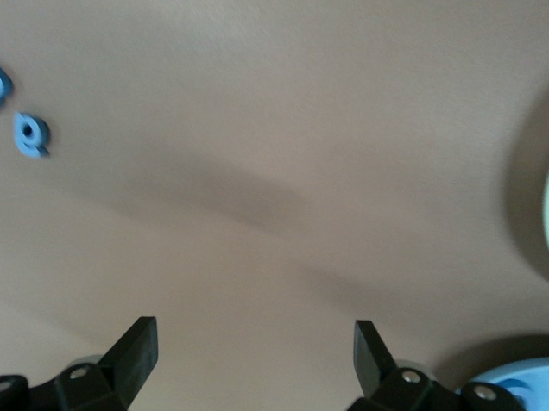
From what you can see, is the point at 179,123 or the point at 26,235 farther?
the point at 26,235

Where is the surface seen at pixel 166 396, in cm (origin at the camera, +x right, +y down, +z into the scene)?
(-11.4, 20.2, 34.9)

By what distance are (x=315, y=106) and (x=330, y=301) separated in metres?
0.156

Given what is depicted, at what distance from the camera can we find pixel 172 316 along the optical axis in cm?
31.4

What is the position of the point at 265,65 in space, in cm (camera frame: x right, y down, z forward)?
(-0.6, -9.6, 23.1)

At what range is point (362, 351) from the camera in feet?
0.434

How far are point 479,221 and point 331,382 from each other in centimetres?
19.1

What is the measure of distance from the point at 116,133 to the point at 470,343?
13.04 inches

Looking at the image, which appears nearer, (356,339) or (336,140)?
(356,339)

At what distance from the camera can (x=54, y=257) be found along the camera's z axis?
1.044 feet

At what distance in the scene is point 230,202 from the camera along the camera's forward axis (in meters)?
0.267

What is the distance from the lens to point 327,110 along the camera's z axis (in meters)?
0.232

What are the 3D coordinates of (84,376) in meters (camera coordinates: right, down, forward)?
(-0.062, 0.055, 0.107)

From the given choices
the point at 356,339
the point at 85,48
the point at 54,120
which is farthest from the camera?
the point at 54,120

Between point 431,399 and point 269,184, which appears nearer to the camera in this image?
point 431,399

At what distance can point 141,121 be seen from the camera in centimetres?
26.0

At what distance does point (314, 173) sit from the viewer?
0.811 ft

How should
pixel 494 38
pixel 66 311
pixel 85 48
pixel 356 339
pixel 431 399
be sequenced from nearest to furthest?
pixel 431 399, pixel 356 339, pixel 494 38, pixel 85 48, pixel 66 311

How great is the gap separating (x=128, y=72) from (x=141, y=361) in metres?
0.207

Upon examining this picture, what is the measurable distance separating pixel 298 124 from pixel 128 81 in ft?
0.436

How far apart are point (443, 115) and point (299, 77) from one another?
0.099 metres

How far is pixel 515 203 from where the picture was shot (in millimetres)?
228

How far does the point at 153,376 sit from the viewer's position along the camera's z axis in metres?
0.343
